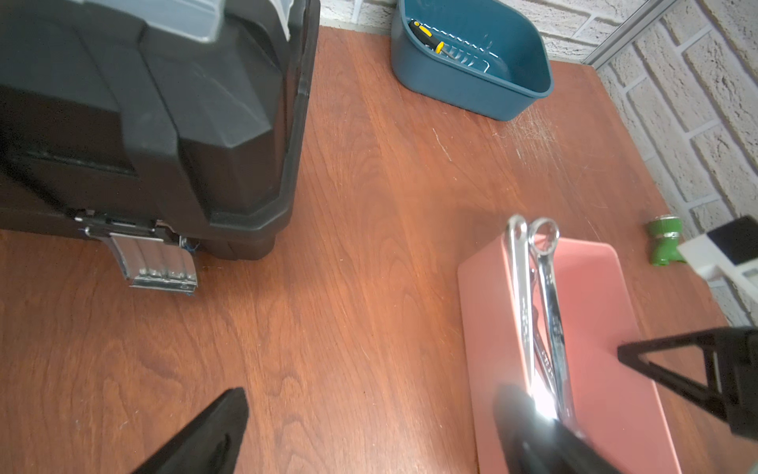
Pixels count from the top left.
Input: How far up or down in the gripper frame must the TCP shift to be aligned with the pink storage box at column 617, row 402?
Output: The gripper should go 16.7 centimeters down.
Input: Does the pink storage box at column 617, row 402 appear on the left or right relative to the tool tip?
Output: Right, as far as I can tell.
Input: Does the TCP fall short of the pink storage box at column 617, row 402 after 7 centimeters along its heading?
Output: Yes
